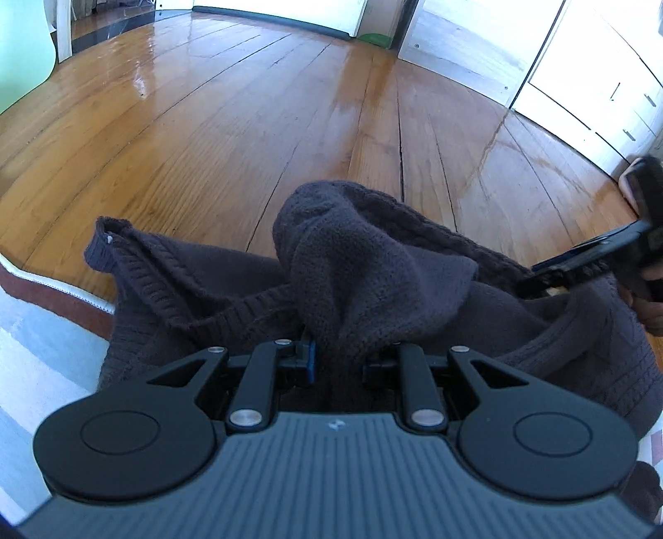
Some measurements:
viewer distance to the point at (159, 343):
144 millimetres
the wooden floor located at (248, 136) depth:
327 millimetres
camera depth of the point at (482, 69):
814 millimetres
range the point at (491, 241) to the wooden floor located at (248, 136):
301 millimetres
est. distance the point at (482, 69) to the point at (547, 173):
522 millimetres
